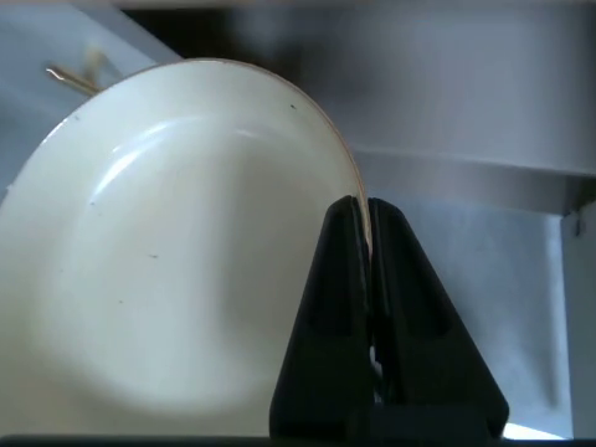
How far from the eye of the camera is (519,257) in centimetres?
76.5

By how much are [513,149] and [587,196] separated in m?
0.177

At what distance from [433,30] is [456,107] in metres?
0.108

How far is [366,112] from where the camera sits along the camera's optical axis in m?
0.520

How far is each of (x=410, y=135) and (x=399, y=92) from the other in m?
0.060

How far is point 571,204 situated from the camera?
63.9cm

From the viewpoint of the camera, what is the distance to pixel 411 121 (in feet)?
1.627

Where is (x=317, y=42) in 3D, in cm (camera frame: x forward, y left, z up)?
(55.5, -2.7, 24.6)

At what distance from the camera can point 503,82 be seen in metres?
0.458

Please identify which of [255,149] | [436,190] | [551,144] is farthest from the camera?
[436,190]

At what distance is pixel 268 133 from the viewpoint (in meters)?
0.172

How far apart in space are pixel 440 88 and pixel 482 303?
489 millimetres

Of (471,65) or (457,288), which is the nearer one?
(471,65)

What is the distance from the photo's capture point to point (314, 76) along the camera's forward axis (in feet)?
1.816

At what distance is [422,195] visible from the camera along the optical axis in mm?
744

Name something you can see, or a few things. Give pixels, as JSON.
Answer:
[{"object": "plate", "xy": [162, 248]}]

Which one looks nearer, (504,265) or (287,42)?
(287,42)

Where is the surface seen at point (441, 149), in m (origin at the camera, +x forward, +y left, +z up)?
(0.477, -0.173, 0.089)
